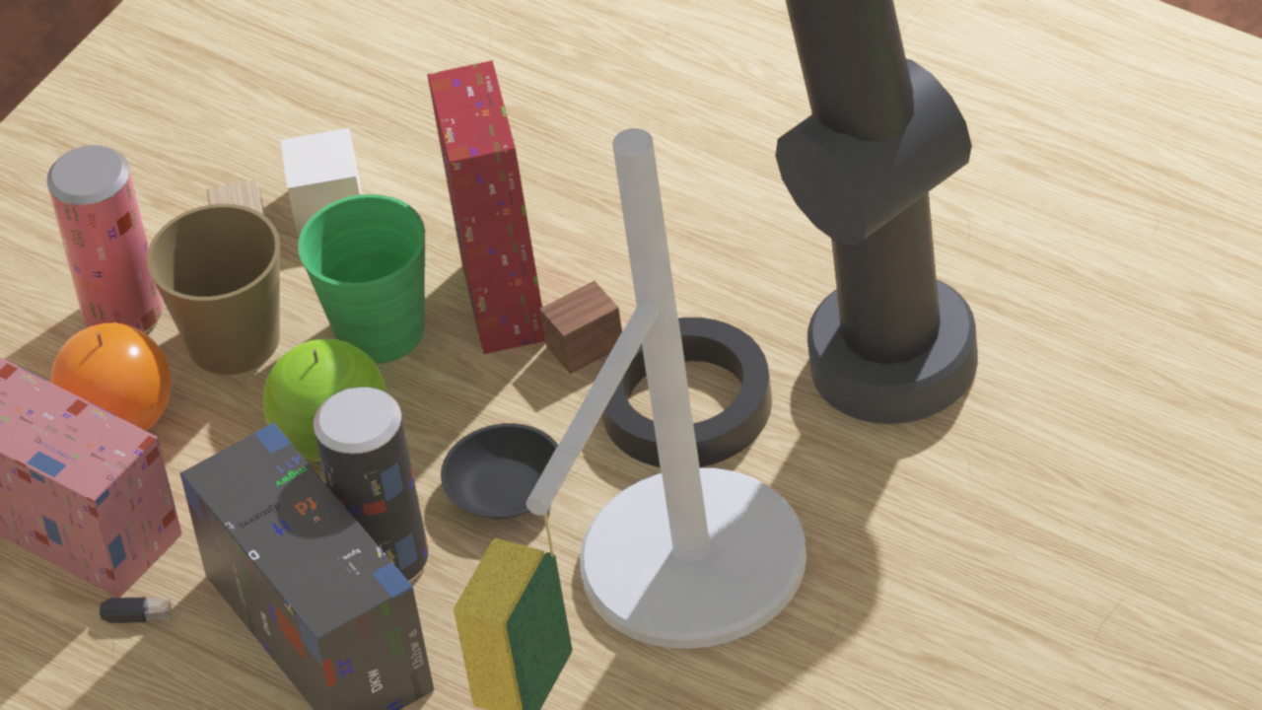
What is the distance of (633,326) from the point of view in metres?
2.970

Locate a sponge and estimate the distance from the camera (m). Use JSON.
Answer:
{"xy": [513, 627], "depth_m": 2.896}

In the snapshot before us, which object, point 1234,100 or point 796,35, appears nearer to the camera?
point 796,35

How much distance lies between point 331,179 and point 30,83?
144.1cm

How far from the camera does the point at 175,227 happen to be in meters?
3.303

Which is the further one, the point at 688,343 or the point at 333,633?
the point at 688,343

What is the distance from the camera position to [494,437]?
324.0cm

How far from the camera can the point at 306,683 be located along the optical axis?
310.5 cm

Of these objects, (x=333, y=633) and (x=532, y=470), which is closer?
(x=333, y=633)

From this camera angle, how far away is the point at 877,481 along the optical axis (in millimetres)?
3199

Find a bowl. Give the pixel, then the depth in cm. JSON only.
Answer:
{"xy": [496, 469], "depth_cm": 323.3}

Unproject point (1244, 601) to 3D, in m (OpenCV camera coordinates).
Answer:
(0.369, 0.148, 3.103)

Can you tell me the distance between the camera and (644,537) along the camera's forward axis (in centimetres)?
316.8

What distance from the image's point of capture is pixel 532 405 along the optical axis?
10.737ft

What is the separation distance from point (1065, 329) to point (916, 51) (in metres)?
0.277

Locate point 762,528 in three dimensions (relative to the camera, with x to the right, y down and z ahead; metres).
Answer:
(0.081, 0.106, 3.164)

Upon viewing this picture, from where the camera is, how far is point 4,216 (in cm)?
344.0

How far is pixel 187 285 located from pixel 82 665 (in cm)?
29.1

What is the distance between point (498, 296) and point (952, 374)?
29.4 cm
